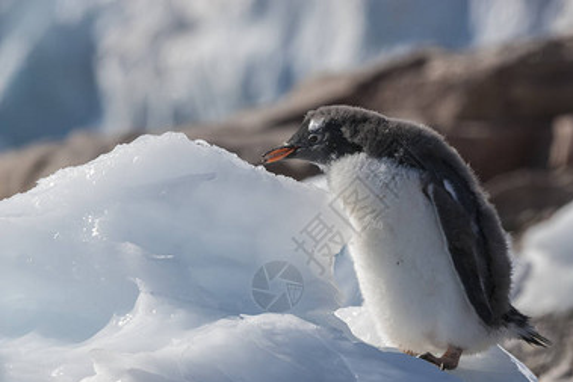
far object the surface at (108, 381) vs the gentoo penguin located at (415, 233): the gentoo penguin located at (415, 233)
distance from camera to the surface at (383, 141): 6 feet
straight-line distance the gentoo penguin located at (415, 233) to the surface at (108, 381): 2 feet
the surface at (200, 264) distance from lens: 6 feet
